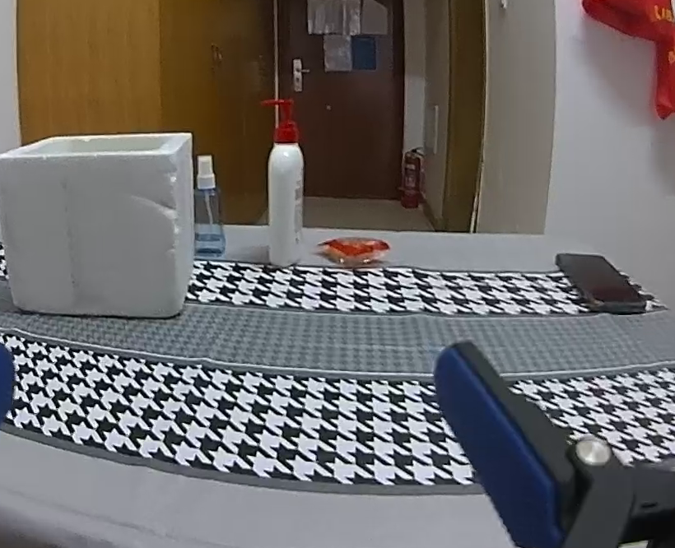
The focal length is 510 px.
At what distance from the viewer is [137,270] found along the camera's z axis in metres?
0.442

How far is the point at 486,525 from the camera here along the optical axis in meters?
0.252

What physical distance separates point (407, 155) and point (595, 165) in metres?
2.637

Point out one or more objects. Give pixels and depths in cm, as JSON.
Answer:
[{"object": "table", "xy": [224, 528], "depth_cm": 24.3}]

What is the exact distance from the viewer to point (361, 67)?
3.796m

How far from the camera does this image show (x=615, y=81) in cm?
133.8

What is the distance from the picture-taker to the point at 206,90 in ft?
6.636

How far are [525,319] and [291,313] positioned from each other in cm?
24.0

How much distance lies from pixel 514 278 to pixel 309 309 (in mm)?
263

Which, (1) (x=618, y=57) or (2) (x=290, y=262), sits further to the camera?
(1) (x=618, y=57)

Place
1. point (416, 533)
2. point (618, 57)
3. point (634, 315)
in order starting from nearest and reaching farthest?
point (416, 533)
point (634, 315)
point (618, 57)

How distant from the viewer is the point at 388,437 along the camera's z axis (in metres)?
0.327

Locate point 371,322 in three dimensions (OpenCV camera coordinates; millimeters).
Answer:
(34, 46, 486)

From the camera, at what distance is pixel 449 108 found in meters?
2.915

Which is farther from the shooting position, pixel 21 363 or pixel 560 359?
pixel 560 359

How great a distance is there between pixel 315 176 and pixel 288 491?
3955 millimetres

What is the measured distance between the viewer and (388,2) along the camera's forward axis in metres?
3.594

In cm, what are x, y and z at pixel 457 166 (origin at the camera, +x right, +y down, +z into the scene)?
(74.9, -62.8, 299.1)
